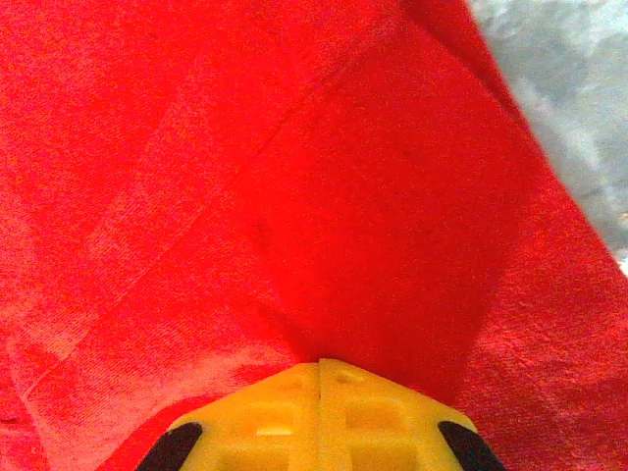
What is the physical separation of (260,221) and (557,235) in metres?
0.056

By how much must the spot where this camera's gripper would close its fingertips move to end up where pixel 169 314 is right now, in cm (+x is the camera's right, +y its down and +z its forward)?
(-3.7, -1.6, 0.0)

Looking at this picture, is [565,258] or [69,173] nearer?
[565,258]

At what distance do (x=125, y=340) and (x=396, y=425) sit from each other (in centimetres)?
7.1

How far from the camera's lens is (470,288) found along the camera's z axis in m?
0.074

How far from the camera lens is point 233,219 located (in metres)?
0.084

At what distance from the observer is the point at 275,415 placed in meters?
0.072

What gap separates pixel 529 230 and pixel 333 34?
0.049m

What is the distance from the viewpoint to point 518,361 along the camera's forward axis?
7.5 cm

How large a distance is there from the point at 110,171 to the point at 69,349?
54 millimetres

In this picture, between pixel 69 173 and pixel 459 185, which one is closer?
pixel 459 185

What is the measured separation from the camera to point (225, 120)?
0.078 m

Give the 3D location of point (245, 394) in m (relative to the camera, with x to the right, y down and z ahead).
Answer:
(-0.014, 0.031, 0.074)

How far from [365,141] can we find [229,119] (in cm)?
2.8

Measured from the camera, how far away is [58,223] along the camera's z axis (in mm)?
97

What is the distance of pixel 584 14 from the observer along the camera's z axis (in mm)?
55

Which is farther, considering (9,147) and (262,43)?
(9,147)

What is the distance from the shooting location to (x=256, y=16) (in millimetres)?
71

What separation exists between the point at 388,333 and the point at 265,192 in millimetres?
40

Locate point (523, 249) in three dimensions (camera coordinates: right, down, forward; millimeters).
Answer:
(37, 2, 69)

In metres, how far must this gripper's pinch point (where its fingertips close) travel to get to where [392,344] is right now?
0.022

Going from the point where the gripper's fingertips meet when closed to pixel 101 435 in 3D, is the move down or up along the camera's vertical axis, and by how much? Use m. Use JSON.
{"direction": "down", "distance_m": 0.024}

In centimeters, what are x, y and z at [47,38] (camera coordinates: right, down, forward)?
(-5.9, -4.3, 8.3)

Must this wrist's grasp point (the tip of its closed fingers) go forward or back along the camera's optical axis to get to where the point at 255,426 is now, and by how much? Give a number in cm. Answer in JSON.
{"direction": "back", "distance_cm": 2.1}

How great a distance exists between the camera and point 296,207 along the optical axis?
0.079m
